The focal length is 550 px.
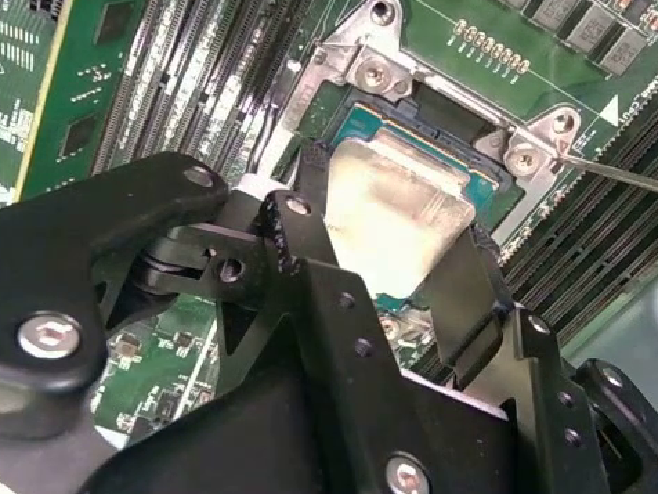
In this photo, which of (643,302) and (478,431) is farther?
(643,302)

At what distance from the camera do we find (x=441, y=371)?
196mm

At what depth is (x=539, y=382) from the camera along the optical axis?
9.4 centimetres

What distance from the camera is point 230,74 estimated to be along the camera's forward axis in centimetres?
13.8

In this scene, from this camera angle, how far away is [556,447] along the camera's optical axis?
7.9 centimetres

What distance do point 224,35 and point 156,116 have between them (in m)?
0.03

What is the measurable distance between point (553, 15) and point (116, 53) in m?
0.10

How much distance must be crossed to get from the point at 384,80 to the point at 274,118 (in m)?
0.03

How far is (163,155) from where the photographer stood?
10.7 cm

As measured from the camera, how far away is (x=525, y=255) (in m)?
0.17

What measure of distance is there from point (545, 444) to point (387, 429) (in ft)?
0.09

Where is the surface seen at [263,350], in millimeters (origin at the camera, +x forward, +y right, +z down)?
(94, -11, 18)

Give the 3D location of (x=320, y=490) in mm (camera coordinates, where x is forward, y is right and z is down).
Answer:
(63, -1, 28)

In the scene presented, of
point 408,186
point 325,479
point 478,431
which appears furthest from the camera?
point 408,186

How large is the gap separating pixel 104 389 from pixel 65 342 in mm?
164

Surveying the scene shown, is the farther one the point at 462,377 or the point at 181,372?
the point at 181,372

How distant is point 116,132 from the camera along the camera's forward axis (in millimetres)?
146

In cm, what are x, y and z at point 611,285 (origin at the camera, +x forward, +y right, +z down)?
(17.1, 9.0, 1.2)

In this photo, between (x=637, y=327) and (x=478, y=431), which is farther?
(x=637, y=327)

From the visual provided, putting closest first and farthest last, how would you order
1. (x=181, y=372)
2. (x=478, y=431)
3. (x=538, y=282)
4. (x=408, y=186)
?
(x=478, y=431)
(x=408, y=186)
(x=538, y=282)
(x=181, y=372)

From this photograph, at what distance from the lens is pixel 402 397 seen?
74mm

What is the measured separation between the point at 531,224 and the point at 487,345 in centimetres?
5.6

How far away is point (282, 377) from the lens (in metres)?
0.08
